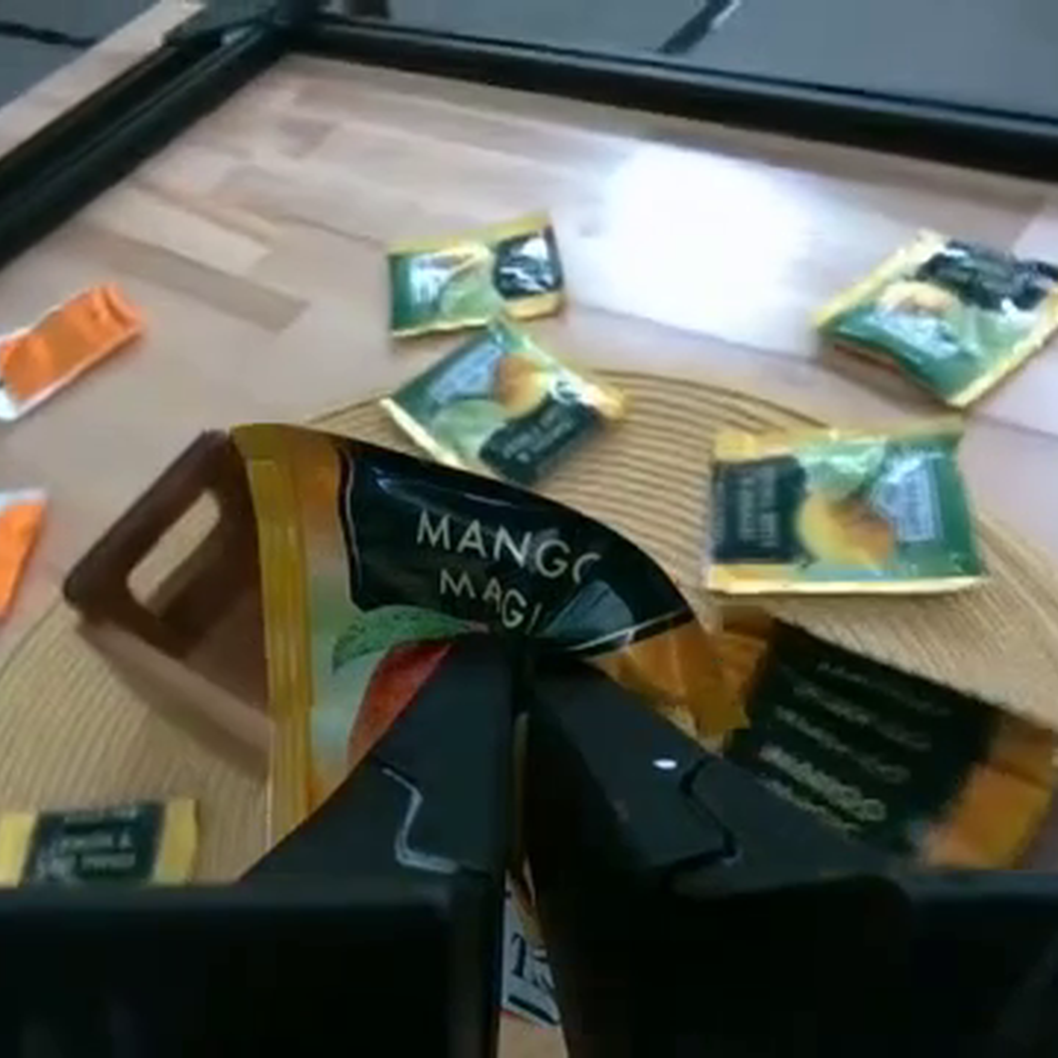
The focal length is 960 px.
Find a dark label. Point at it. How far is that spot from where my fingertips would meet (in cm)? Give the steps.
Where the fingertips would meet: pixel (529, 684), depth ≈ 10.9 cm
Dark label: pixel (471, 548), depth ≈ 10.4 cm
Forward = object depth - fingertip depth = 10.4 - 10.9 = -0.5 cm
Right of the fingertips ≈ -0.7 cm
Down from the fingertips ≈ -1.6 cm
Straight-line distance = √(forward² + right² + down²) = √((-0.5)² + (-0.7)² + (-1.6)²) = 1.8 cm
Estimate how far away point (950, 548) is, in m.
0.27
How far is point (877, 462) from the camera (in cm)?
29.7
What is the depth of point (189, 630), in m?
0.31
